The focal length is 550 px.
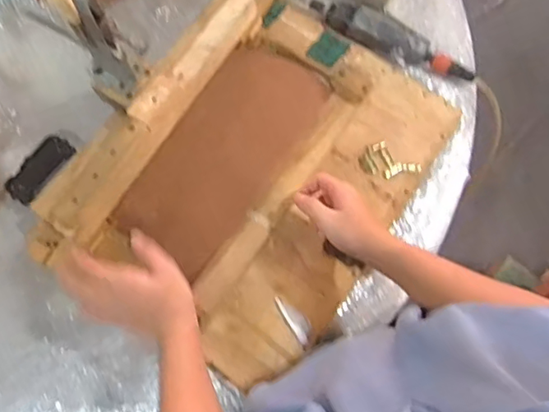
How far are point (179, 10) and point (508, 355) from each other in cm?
75.9

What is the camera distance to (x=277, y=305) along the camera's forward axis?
30.58 inches

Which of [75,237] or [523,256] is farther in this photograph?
[523,256]

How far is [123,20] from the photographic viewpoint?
0.889 m

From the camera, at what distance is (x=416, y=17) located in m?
0.905

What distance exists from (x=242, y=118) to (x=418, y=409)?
544 millimetres

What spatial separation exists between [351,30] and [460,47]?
19.2 centimetres

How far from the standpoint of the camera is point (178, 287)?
2.088 feet

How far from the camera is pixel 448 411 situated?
28.5 centimetres

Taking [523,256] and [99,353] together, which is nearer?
[99,353]

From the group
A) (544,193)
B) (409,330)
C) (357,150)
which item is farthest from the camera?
(544,193)

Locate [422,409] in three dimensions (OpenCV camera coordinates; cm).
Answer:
(8.1, 11.1, 30.1)

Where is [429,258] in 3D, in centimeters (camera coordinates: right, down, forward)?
(16.8, 5.7, 59.7)

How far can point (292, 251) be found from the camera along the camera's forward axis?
0.798 meters

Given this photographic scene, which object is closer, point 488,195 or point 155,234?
point 155,234

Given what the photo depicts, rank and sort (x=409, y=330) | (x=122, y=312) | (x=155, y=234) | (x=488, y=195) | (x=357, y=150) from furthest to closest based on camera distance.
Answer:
(x=488, y=195), (x=357, y=150), (x=155, y=234), (x=122, y=312), (x=409, y=330)

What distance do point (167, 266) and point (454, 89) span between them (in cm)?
53.8

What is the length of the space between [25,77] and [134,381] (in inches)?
19.55

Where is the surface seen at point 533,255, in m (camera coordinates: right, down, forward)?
(0.715, 0.136, 1.513)

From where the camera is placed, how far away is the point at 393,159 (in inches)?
32.56

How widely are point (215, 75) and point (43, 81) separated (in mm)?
294

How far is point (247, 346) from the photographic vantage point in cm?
76.9

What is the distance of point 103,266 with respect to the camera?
626mm
